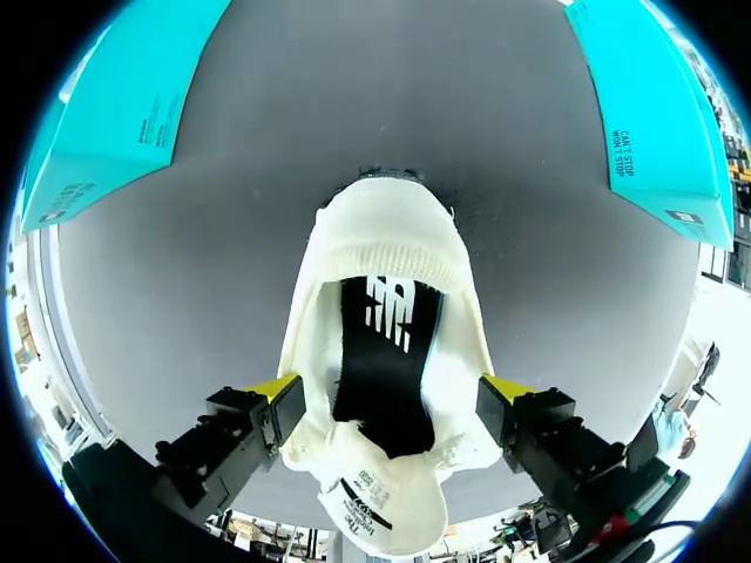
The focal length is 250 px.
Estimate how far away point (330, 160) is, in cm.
15.0
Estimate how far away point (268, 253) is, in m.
0.164
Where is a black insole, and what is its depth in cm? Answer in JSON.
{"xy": [390, 313], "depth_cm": 14.3}
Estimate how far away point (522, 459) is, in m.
0.059
